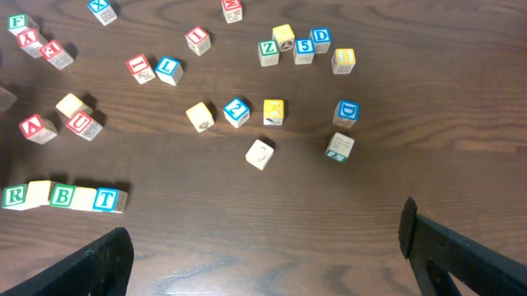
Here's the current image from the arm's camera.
**The pale block at x=258, y=155 and the green block at x=61, y=200: distance? Answer in a sentence.**
The vector from the pale block at x=258, y=155 to the green block at x=61, y=200 has a length of 279 millimetres.

**Estimate the pale block at x=258, y=155's real width, not how big it looks in the image. Tell me briefly.**
For the pale block at x=258, y=155, the width is 31 millimetres.

**The pale block at x=258, y=155 — depth? Answer in a sentence.**
The estimated depth of the pale block at x=258, y=155 from the camera is 387 millimetres.

